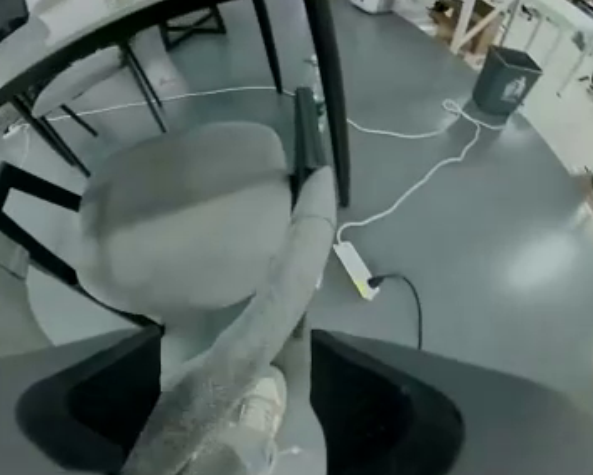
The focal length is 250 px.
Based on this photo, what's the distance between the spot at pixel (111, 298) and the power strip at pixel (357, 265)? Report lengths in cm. Around 65.4 cm
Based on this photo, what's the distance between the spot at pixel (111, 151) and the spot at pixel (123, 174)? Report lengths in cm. Around 89.9 cm
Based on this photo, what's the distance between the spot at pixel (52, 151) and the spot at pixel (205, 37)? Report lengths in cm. Around 136.3 cm
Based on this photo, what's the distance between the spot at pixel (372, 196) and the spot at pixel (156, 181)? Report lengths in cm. Around 72.5 cm
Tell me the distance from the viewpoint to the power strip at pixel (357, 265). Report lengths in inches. Around 30.9 in
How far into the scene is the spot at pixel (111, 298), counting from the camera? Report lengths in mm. Around 343 mm
